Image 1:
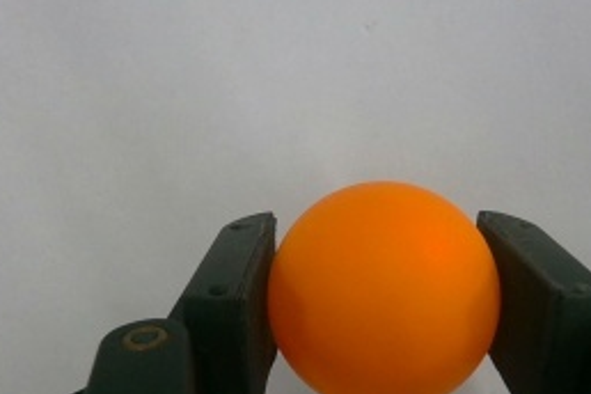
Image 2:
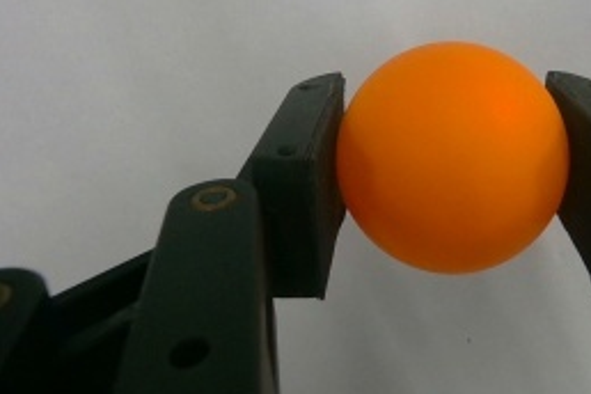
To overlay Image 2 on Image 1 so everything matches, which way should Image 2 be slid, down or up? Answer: down
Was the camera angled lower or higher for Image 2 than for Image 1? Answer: lower
